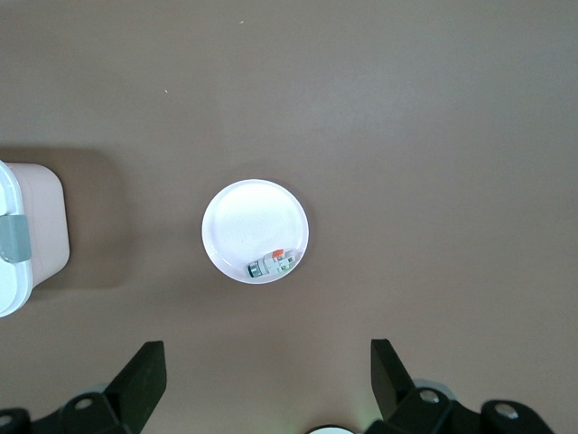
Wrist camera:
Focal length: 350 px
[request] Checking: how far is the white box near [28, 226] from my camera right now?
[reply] roughly 50.3 centimetres
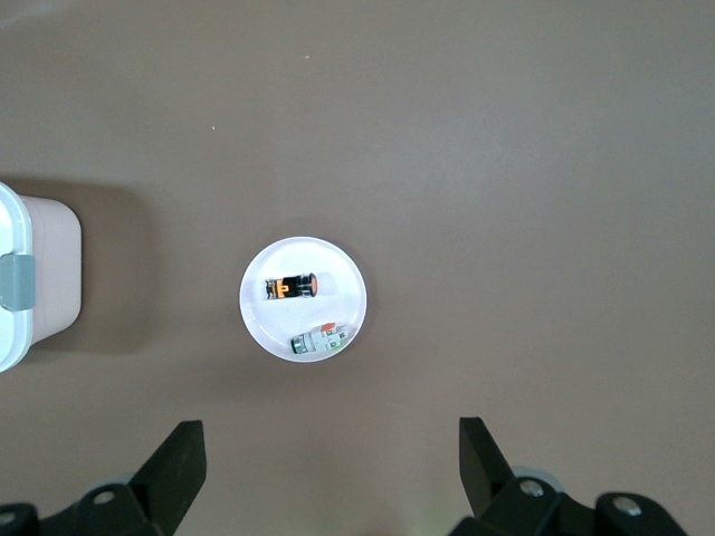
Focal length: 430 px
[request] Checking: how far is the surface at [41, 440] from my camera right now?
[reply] roughly 67.9 centimetres
